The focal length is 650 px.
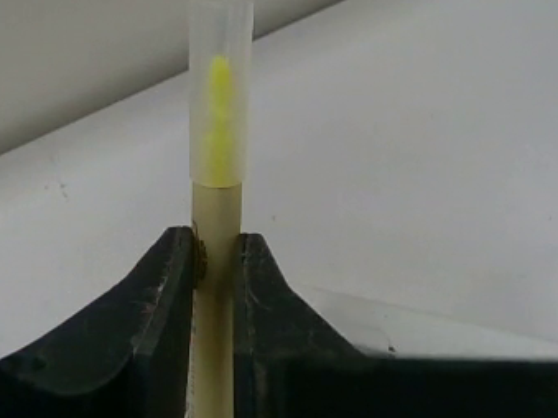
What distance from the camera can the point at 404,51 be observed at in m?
0.427

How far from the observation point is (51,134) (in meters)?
0.407

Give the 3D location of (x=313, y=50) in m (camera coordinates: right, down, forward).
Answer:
(0.023, -0.107, 0.430)

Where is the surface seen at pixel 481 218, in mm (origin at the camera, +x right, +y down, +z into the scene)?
(115, 5, 375)

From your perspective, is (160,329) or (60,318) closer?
(160,329)

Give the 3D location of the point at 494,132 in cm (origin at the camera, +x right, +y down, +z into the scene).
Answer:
(13.1, -4.7, 39.9)

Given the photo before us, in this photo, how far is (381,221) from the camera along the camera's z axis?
0.375 metres

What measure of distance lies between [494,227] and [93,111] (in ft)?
0.857

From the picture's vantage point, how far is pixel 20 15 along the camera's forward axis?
0.328 meters

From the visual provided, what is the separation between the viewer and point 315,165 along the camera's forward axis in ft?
1.285

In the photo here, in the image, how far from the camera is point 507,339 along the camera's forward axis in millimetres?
343

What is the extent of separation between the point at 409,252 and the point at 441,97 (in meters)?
0.109

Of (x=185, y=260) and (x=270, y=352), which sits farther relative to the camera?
(x=185, y=260)

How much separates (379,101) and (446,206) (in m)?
0.081

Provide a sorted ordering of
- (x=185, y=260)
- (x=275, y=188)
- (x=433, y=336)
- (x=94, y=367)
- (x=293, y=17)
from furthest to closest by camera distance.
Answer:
(x=293, y=17) > (x=275, y=188) > (x=433, y=336) > (x=185, y=260) > (x=94, y=367)

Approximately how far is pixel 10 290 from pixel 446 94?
290 mm

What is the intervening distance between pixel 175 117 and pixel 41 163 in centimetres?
8.9

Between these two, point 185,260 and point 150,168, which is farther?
point 150,168

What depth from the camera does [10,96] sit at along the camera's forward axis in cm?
37.1

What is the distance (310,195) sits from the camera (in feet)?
1.258

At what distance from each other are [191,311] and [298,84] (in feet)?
0.977

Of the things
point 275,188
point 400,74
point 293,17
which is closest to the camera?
point 275,188

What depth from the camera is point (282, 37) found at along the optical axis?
434 millimetres
